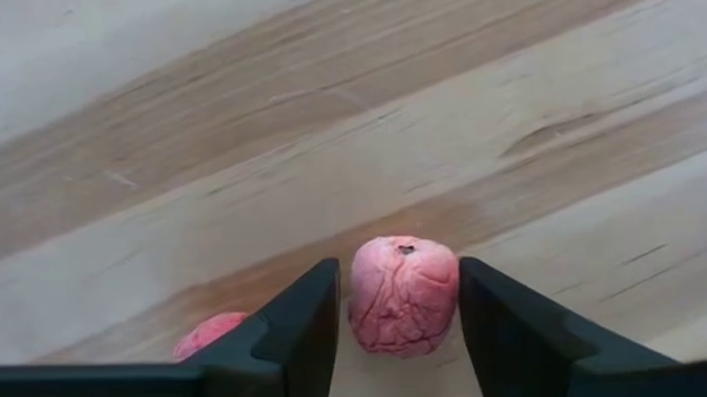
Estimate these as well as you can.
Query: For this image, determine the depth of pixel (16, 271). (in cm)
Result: Its depth is about 11.8 cm.
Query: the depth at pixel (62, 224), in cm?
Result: I'd estimate 11.7 cm.
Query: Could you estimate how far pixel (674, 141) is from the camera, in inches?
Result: Estimated at 4.6 in.
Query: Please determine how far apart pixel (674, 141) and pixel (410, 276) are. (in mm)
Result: Straight line: 87 mm.
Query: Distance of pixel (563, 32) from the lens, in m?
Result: Roughly 0.116 m.
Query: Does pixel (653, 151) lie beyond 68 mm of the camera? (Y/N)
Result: Y
